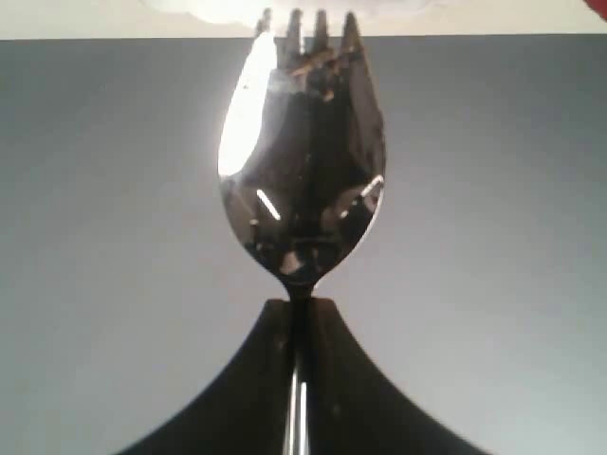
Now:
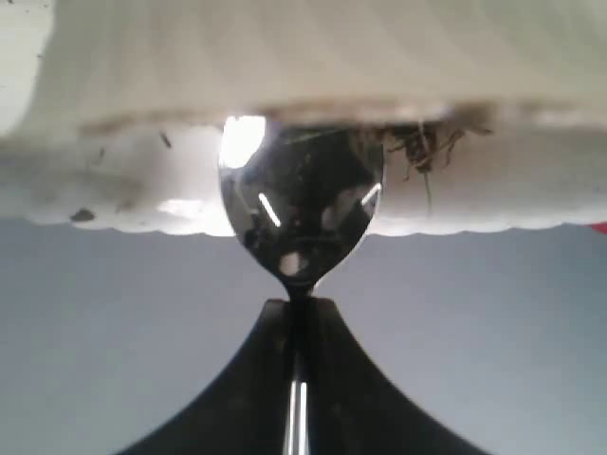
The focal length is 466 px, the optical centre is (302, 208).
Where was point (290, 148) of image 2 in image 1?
moved
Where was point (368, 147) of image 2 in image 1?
moved
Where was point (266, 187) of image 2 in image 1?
moved
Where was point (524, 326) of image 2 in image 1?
[542, 228]
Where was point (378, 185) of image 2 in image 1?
moved
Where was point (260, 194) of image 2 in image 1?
moved
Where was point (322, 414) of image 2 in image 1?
on the gripper
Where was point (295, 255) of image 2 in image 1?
moved
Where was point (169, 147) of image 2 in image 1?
out of view
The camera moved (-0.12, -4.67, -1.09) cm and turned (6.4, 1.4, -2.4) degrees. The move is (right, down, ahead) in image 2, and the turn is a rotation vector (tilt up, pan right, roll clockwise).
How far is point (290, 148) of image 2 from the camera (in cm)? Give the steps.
In image 1: it moved, so can't triangulate
Depth by eye ~ 10.7 cm
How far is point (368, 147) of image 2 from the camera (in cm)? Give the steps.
In image 1: it moved, so can't triangulate
Depth by eye ~ 10.9 cm
